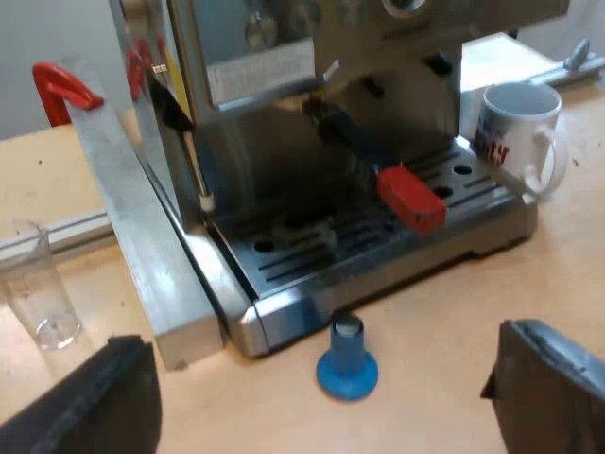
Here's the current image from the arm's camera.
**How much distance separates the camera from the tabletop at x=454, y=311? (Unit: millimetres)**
526

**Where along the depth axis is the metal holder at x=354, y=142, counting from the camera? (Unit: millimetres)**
380

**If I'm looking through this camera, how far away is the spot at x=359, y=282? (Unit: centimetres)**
49.9

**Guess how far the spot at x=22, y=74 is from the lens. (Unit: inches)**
40.6

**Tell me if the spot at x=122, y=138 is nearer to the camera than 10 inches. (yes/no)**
no

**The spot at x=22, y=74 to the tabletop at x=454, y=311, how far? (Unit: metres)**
0.896

